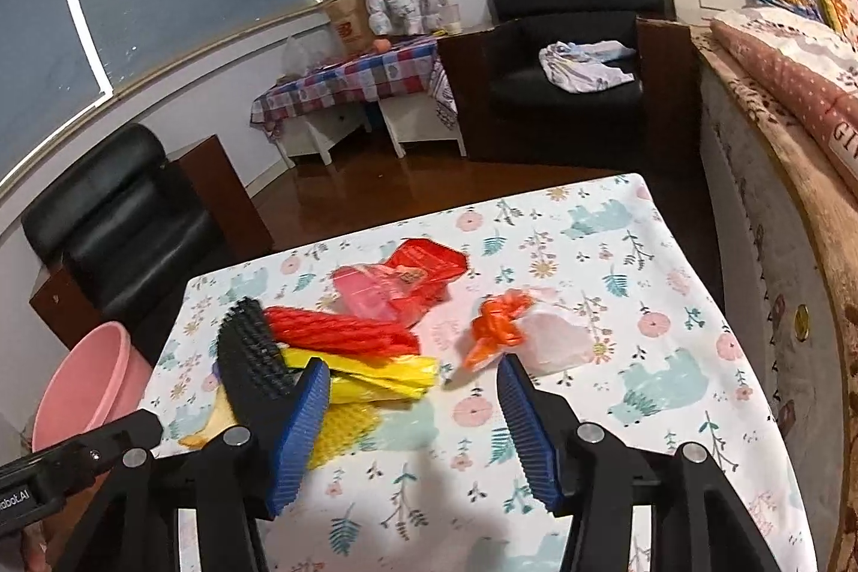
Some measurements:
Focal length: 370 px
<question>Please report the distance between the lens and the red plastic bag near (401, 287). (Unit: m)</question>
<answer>0.270 m</answer>
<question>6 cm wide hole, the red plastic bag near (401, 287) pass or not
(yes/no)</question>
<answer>no</answer>
